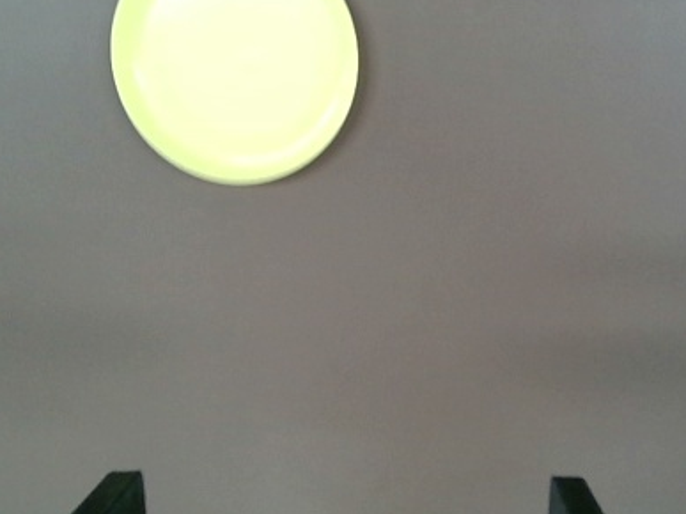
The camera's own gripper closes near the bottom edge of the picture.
Question: What's the distance to the yellow plate at pixel (234,55) from the camera position?
Answer: Roughly 52.0 centimeters

Question: Which way in the onboard image, up or down, gets the tool pointing at the yellow plate at pixel (234,55)?
Answer: Up

Question: hmm, the yellow plate at pixel (234,55)... left of my hand or right?
Answer: Left

